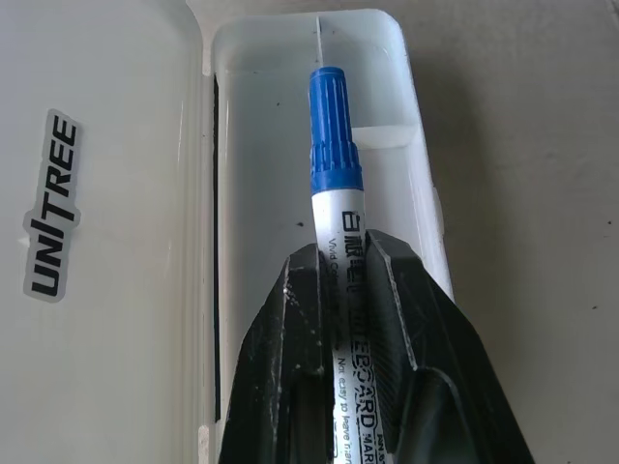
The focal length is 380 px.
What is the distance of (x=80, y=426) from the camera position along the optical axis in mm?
88

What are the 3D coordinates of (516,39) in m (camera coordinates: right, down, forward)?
(0.104, -0.098, 0.191)

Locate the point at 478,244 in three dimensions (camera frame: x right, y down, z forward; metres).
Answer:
(0.067, 0.005, 0.153)

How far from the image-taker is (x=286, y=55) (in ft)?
0.563

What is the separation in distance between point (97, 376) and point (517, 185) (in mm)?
168

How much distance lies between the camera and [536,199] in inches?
6.36

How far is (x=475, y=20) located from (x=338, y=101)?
14.0 centimetres

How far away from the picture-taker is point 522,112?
176 millimetres

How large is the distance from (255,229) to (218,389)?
58 millimetres

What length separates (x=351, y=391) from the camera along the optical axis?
8.6 cm

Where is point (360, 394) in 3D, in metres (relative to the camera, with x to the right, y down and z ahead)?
(0.011, 0.037, 0.086)

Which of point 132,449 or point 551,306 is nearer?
point 132,449

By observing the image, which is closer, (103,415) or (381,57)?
(103,415)

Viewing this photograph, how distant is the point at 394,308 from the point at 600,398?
0.395 ft

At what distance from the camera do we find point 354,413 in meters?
0.086

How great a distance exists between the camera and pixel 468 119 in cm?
17.4

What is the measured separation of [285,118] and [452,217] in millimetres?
81

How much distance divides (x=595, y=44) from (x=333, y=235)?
196 millimetres

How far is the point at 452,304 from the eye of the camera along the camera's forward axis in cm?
6.8

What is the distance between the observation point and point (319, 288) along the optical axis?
0.244ft

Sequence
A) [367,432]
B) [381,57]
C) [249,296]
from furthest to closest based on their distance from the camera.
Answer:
[381,57]
[249,296]
[367,432]

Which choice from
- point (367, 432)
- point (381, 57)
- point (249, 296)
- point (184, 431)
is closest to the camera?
point (367, 432)

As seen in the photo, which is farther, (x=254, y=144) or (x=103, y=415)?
(x=254, y=144)
